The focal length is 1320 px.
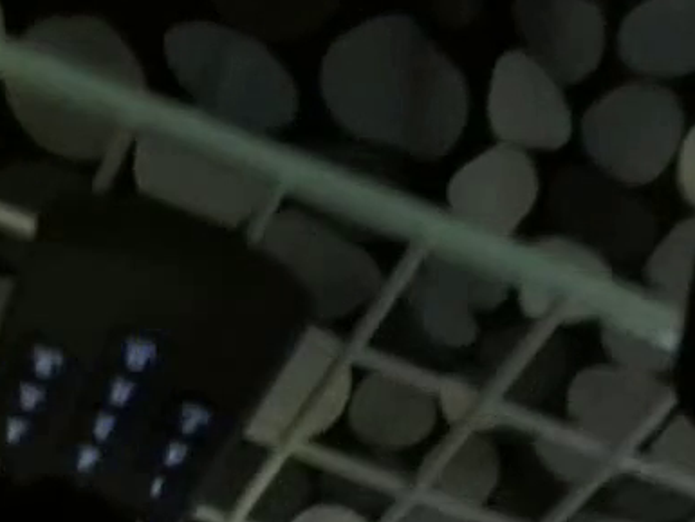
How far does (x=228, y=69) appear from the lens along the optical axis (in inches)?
15.23

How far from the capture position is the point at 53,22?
0.38 m

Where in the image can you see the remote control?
(165,286)

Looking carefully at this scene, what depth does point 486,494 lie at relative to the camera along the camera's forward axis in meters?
0.51

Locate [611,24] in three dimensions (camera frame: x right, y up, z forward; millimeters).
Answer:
(69, 64, 374)

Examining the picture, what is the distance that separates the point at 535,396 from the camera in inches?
18.80

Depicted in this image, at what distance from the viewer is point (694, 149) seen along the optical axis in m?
0.40

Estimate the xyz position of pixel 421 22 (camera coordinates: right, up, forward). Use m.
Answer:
(0.020, 0.066, 0.375)

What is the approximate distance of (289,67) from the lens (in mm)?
386

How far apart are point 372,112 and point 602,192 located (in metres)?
0.07

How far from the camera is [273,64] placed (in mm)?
385

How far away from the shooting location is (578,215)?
41.5 centimetres
